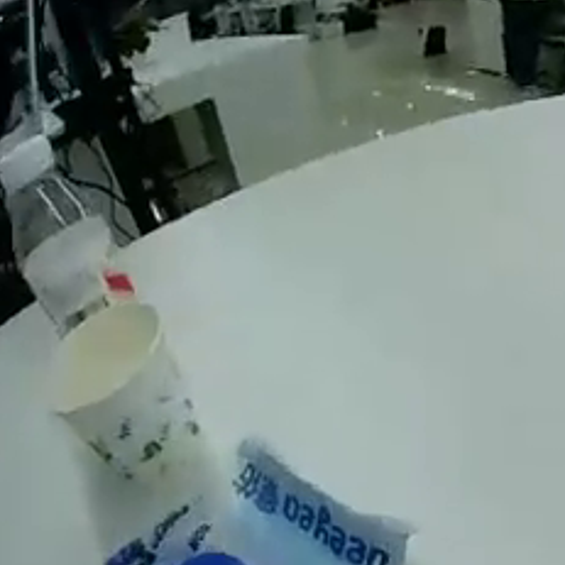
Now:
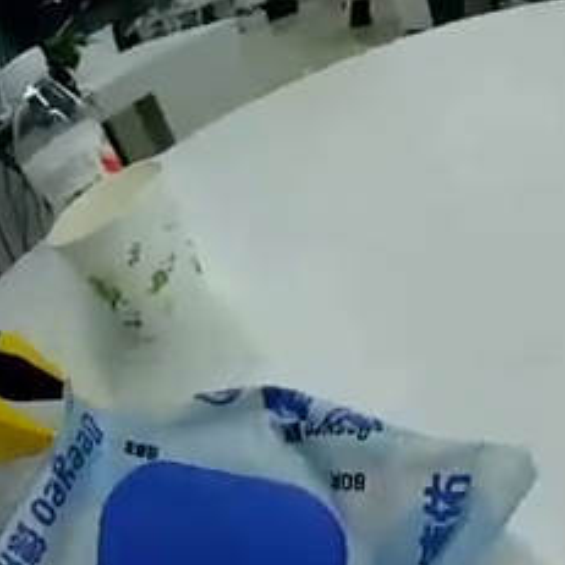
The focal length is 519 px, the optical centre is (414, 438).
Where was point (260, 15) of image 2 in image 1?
[337, 26]
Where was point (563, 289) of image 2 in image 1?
[558, 550]
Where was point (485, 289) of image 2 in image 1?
[479, 535]
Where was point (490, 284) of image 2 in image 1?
[485, 528]
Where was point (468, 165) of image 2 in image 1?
[498, 337]
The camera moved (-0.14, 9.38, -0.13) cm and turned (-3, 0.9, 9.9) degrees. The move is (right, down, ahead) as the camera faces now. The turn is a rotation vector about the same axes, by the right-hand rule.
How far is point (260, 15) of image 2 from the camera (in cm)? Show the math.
Match in image 1: (337, 26)
Lens distortion: too large to triangulate
Depth ≈ 406.0 cm
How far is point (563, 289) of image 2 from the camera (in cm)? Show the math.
Match in image 1: (558, 550)
Lens distortion: too large to triangulate
Depth ≈ 22.1 cm
